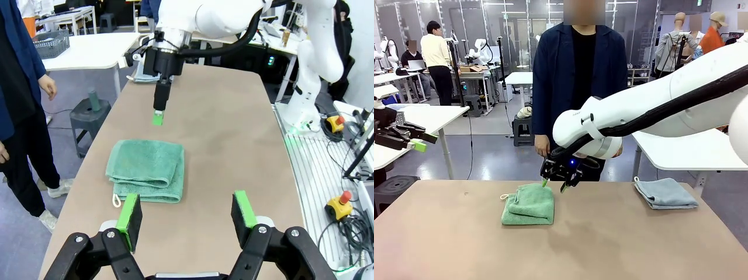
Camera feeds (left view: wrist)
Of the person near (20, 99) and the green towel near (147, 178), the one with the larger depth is the person.
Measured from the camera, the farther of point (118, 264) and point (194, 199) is point (194, 199).
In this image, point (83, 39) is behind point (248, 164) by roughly 709 mm.
